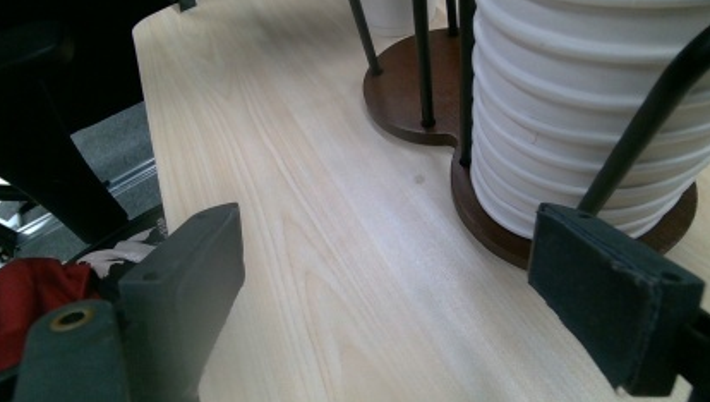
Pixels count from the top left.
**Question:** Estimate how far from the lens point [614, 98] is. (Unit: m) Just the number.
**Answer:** 0.096

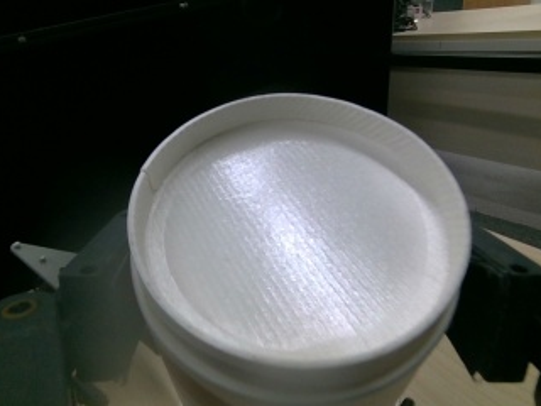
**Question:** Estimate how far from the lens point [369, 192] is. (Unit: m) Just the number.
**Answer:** 0.081

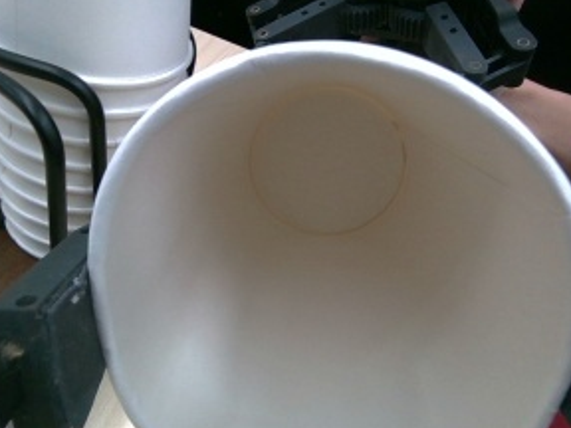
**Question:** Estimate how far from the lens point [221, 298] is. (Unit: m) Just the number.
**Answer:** 0.109

